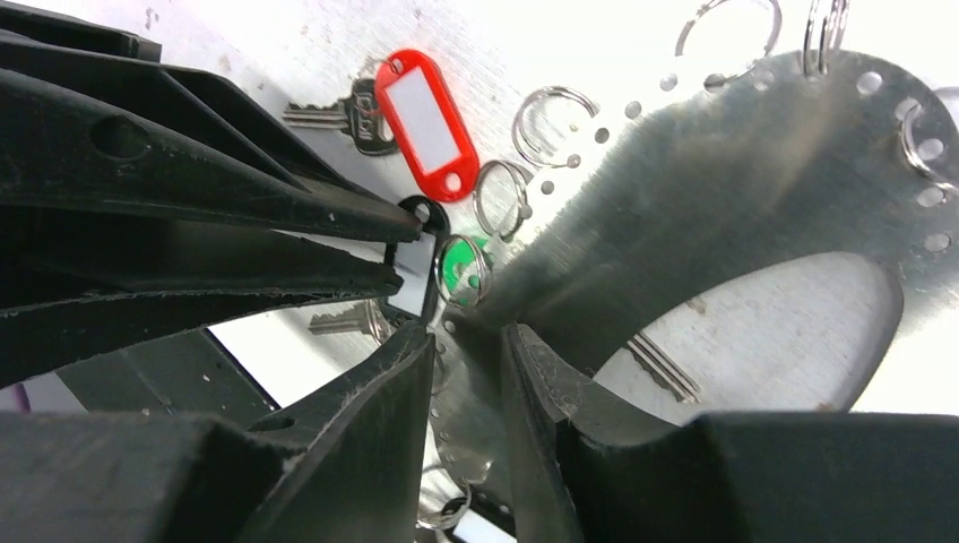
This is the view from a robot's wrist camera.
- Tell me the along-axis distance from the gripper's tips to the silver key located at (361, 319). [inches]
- Roughly 1.0 inches
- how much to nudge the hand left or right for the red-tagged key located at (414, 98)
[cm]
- 1.6 centimeters to the left
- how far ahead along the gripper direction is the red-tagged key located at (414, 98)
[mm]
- Roughly 57 millimeters
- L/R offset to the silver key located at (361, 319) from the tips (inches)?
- 1.6 inches to the left
